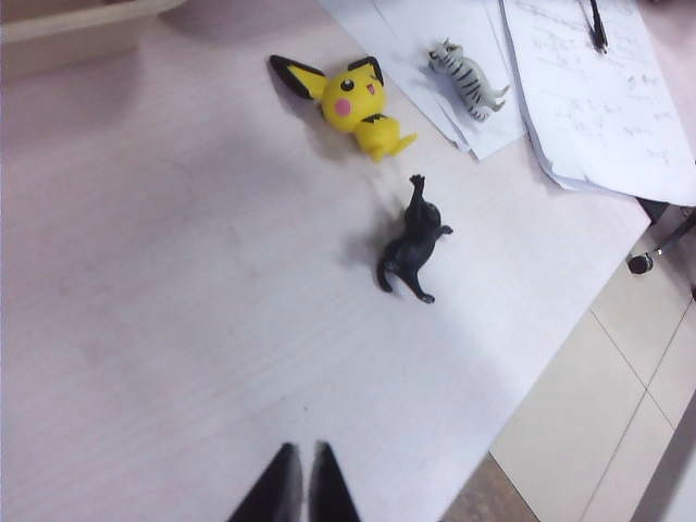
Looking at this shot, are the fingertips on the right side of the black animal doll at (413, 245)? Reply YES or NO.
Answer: NO
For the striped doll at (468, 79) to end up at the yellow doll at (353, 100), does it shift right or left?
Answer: left
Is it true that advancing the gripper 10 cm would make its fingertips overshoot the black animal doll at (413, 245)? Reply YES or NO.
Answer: NO
